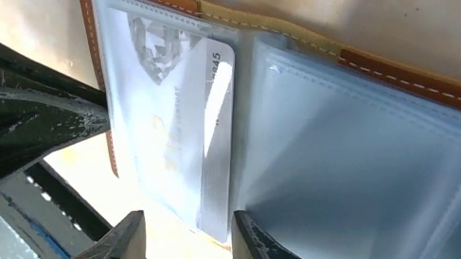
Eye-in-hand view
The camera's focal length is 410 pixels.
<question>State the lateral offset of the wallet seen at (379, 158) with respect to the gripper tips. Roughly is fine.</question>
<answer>right 2 in</answer>
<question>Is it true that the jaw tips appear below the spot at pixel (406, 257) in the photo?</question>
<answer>no</answer>
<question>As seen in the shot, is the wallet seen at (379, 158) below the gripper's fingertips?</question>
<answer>no</answer>
